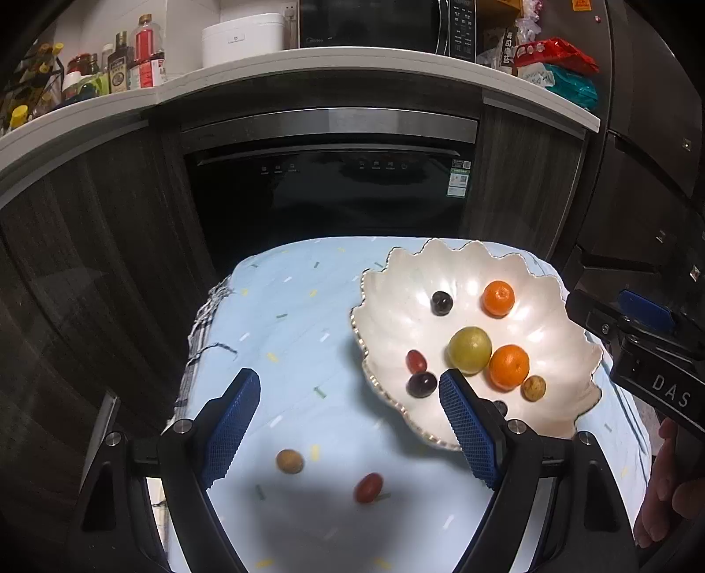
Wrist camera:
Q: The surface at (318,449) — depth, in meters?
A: 0.213 meters, roughly.
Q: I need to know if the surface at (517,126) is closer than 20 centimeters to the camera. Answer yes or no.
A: no
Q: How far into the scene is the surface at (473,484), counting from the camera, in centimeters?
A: Around 18.1 centimeters.
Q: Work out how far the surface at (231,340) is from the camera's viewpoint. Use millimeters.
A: 296 millimeters from the camera.
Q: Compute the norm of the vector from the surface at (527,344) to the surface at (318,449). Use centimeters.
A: Roughly 26.9 centimeters in a straight line.
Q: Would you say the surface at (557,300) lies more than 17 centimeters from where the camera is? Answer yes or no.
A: yes
